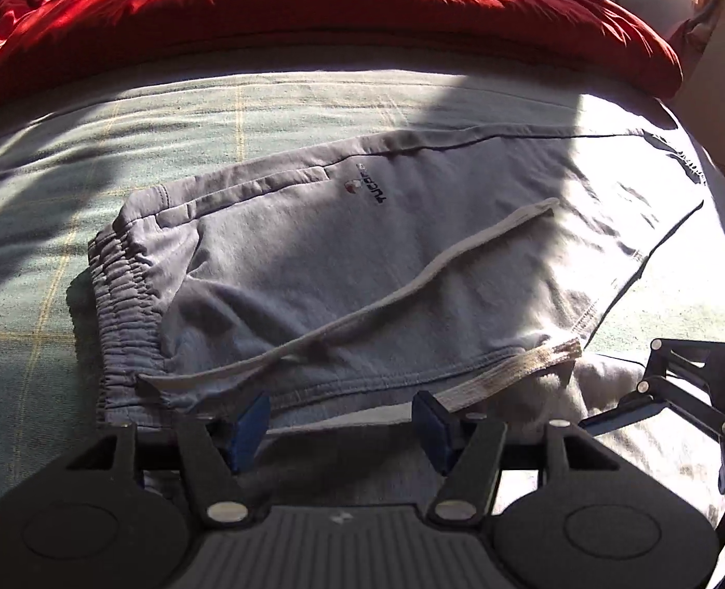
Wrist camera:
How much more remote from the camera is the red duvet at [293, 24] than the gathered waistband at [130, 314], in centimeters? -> 27.0 centimetres
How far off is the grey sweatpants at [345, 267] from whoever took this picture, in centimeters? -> 27.5 centimetres
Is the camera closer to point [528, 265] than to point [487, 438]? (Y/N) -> N
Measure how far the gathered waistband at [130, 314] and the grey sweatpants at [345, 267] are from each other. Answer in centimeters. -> 15.0 centimetres
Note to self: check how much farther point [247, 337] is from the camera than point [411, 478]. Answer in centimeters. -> 3.1 centimetres
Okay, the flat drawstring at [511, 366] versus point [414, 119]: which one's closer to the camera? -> the flat drawstring at [511, 366]
